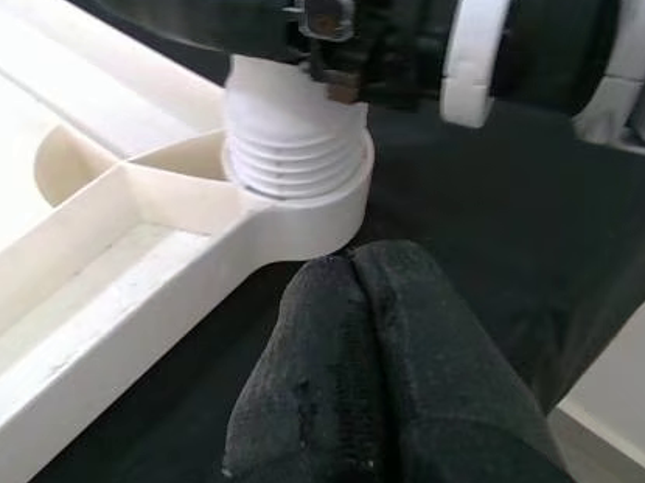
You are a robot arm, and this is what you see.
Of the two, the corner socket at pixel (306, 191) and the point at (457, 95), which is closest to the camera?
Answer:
the point at (457, 95)
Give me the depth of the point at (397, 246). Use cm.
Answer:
about 9.0 centimeters
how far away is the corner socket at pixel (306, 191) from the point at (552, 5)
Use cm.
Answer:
about 9.5 centimeters
